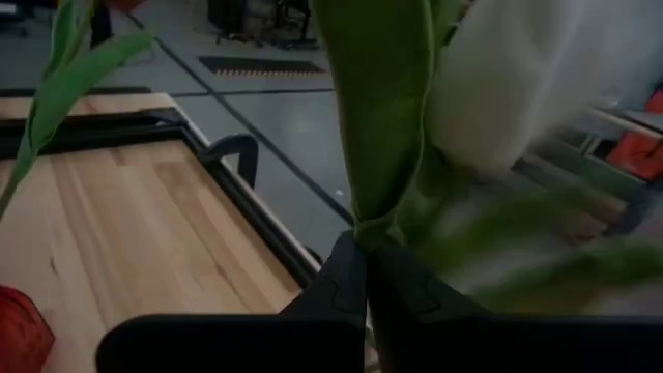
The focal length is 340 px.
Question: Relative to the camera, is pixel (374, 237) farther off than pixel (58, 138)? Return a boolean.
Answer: false

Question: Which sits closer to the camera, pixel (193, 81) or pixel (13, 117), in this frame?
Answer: pixel (13, 117)

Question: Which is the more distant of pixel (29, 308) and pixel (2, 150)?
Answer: pixel (2, 150)

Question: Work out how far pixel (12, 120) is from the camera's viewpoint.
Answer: 45.7 centimetres

